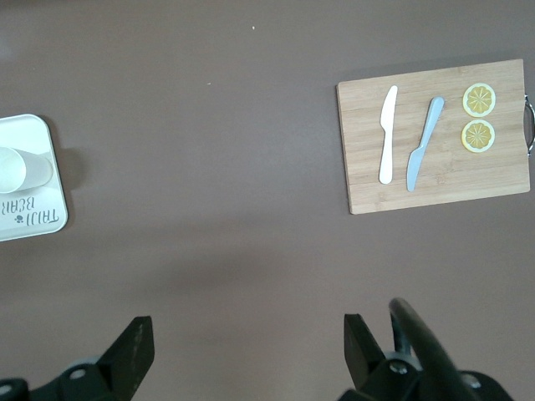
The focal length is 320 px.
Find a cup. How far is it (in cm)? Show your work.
Pixel: (25, 170)
Edge pixels: (26, 152), (26, 188)
Size in pixels = 188 - 152 = 36 px
True size ≈ 6.1 cm
Depth = focal length · true size / size in pixels = 320 · 6.1 / 36 = 54.2 cm
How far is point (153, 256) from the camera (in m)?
0.613
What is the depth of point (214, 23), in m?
0.578
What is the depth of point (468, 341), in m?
0.623
